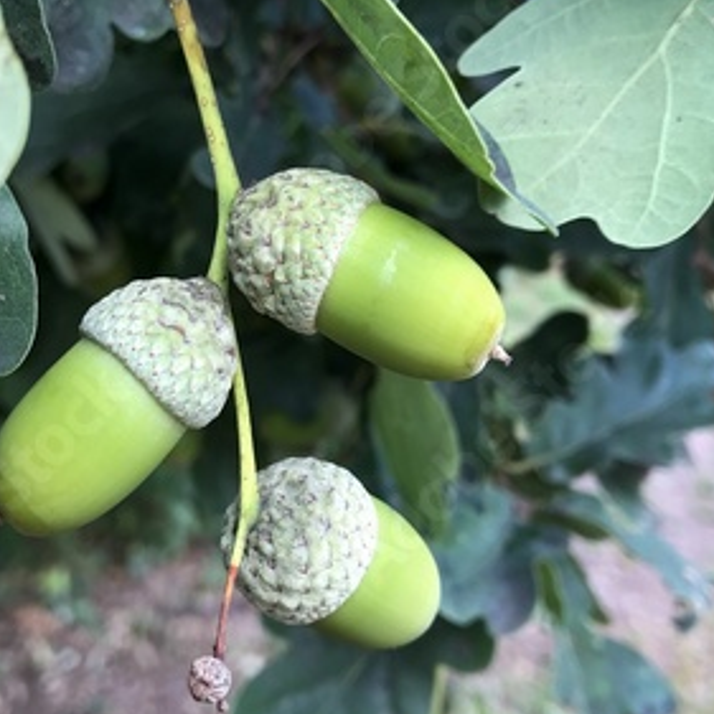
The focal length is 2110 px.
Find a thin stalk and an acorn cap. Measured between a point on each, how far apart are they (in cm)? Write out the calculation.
Thin stalk: at (224, 199), depth ~ 22.6 cm
Acorn cap: at (306, 539), depth ~ 22.3 cm
Offset across the image ~ 3.7 cm
Depth offset = 22.6 - 22.3 = 0.3 cm
Distance = sqrt(offset across the image**2 + depth offset**2) = sqrt(3.7**2 + 0.3**2) = 3.7 cm
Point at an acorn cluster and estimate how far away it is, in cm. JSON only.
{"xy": [189, 387], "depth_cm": 21.8}
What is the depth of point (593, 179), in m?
0.232
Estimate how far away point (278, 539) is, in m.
0.226
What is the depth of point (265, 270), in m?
0.220
